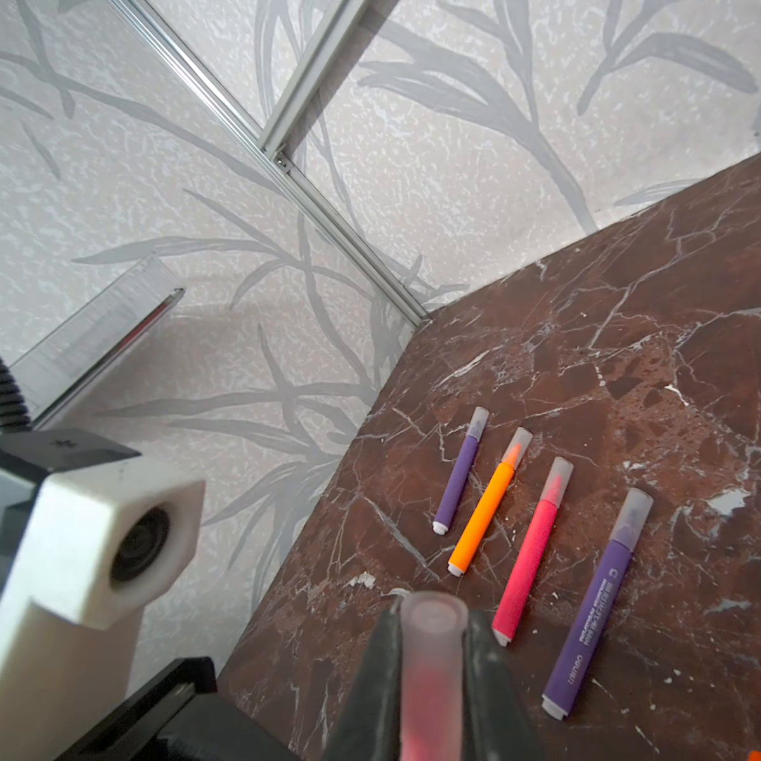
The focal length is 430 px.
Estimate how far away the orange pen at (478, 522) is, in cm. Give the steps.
Actual span ≈ 13.6 cm
Edges: (453, 574), (525, 429)
Span in the image = √((525 - 453)² + (574 - 429)²) = 162 px
Depth = focal length × actual span / span in the image = 430 × 13.6 / 162 = 36.1 cm
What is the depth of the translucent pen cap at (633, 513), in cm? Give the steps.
Actual span ≈ 3.4 cm
Edges: (621, 543), (642, 492)
Span in the image = √((642 - 621)² + (543 - 492)²) = 55 px
Depth = focal length × actual span / span in the image = 430 × 3.4 / 55 = 26.6 cm
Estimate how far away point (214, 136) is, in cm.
71.0
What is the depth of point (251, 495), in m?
0.664
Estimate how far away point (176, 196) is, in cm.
66.1
